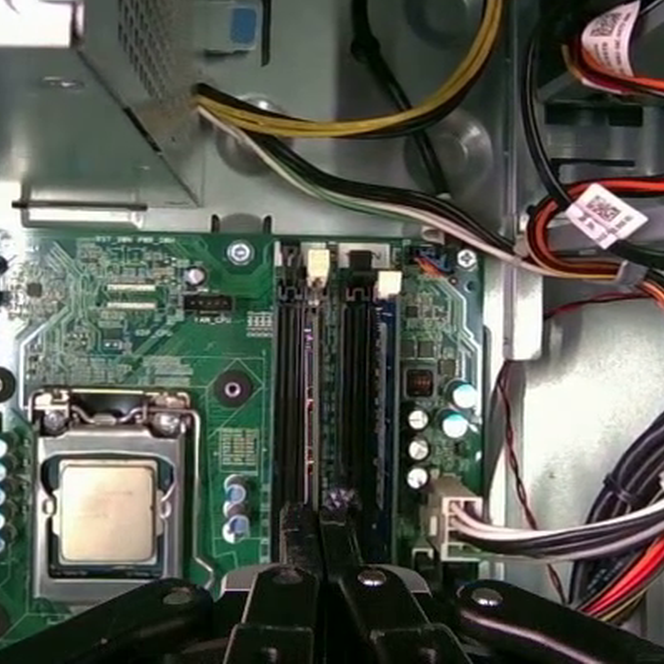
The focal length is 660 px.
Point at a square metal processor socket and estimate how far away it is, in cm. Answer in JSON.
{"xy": [105, 498], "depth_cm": 20.3}
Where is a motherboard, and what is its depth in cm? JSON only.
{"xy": [9, 426], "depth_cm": 20.6}
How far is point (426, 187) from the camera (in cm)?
22.1
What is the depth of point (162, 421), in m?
0.21
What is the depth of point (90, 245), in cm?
21.0
